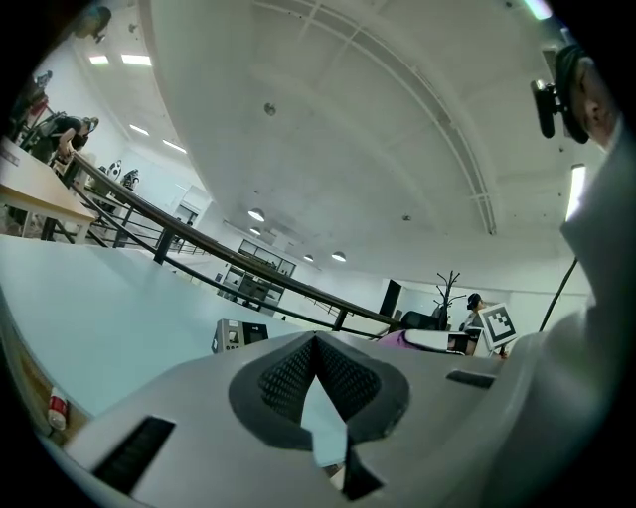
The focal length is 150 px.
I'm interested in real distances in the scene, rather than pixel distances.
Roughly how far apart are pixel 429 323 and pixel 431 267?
9.267 feet

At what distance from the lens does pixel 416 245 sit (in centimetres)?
368.6

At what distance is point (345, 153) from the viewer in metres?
2.521

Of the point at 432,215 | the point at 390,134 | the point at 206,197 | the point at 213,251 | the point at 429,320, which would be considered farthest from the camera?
the point at 206,197

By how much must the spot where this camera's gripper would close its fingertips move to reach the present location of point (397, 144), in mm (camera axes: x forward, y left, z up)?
(1861, -1312, 1847)

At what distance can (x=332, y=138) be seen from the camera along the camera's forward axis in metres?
2.331

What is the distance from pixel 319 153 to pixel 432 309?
5401 millimetres

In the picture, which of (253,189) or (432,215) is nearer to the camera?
(432,215)

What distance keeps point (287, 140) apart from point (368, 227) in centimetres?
303.2

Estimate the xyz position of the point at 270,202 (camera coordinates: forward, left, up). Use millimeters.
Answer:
(4826, 1551, 1710)

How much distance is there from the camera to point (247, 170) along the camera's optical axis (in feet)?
11.901

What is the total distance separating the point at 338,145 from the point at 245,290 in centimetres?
694.4

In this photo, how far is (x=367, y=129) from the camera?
1964 millimetres

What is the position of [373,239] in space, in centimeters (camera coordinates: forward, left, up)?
(448.6, -175.9, 42.3)

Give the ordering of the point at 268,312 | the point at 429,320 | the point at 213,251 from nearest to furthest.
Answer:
1. the point at 213,251
2. the point at 429,320
3. the point at 268,312

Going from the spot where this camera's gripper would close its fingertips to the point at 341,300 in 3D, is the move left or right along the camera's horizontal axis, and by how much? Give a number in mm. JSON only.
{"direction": "right", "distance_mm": 197}

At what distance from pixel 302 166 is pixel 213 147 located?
1.935 metres

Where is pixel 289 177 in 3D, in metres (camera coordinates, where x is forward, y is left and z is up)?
(3.575, 0.689, 1.958)

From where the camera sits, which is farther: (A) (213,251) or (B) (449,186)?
(B) (449,186)

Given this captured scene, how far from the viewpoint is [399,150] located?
2.035m

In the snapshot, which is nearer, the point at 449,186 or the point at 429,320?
the point at 429,320

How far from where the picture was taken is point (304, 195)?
4043 millimetres

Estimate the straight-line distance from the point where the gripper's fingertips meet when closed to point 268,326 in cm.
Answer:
73.0

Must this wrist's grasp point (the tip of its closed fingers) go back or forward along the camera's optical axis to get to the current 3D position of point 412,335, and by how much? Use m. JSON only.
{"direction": "forward", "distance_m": 0.100}

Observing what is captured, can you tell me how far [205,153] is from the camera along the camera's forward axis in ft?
7.262

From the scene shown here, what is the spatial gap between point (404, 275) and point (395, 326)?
10.260ft

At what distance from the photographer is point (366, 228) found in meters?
4.235
